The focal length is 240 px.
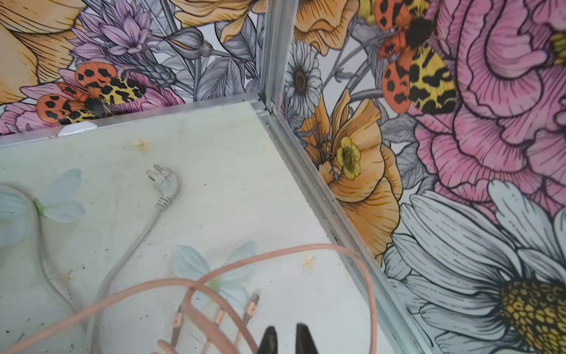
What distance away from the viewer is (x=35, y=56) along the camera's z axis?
0.338 meters

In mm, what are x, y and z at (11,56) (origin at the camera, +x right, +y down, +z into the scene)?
(-344, -142, 327)

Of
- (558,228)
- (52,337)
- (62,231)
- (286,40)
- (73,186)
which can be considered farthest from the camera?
(286,40)

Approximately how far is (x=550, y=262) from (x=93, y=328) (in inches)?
17.00

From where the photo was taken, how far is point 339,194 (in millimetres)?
437

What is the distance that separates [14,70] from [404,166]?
519 mm

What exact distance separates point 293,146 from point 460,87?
0.292 m

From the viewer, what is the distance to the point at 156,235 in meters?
0.310

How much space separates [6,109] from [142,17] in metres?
0.230

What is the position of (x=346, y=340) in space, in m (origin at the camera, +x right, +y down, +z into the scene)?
(0.076, 0.183, 0.272)

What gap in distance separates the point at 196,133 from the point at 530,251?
1.460ft

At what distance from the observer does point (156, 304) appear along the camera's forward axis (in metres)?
0.264

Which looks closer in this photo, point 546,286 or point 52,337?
point 546,286

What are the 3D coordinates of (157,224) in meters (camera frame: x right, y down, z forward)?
(-0.167, 0.060, 0.319)

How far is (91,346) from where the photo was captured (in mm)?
232

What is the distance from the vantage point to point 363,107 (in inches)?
13.32

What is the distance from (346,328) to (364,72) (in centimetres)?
30.2

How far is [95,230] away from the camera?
0.992ft

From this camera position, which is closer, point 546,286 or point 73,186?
point 546,286

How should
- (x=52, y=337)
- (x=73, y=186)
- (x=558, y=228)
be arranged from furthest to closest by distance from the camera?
(x=73, y=186), (x=52, y=337), (x=558, y=228)

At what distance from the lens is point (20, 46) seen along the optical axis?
12.79 inches

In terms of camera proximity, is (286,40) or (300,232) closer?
(300,232)

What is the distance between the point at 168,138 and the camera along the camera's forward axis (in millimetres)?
406
